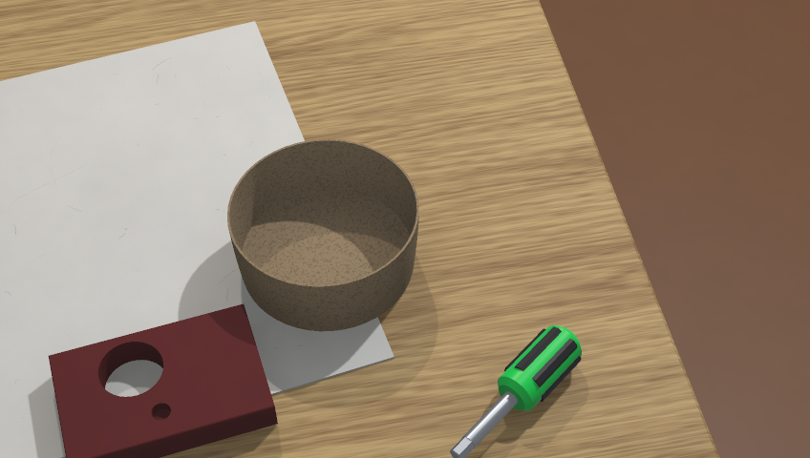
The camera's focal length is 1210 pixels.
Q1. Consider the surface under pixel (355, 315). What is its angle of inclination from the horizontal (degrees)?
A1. 85

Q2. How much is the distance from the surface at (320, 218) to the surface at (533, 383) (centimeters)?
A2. 16.2

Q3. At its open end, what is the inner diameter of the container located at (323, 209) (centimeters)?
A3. 9.8

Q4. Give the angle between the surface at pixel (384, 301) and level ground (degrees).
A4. 85

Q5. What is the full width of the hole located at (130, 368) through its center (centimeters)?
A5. 3.3

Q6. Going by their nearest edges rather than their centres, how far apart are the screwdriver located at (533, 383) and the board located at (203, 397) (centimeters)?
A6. 8.8

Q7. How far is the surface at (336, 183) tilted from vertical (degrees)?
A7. 5

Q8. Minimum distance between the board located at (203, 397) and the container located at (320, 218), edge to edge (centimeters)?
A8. 0.9

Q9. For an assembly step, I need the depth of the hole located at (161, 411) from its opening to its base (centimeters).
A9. 0.5

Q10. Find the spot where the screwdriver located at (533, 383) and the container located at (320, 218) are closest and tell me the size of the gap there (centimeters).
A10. 7.3

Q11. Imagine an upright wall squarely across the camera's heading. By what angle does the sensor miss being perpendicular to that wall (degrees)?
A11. 39

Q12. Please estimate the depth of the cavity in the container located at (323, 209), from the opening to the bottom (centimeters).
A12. 3.8

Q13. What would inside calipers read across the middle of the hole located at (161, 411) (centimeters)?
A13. 1.0

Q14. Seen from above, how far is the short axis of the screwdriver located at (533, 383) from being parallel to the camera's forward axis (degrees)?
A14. 49

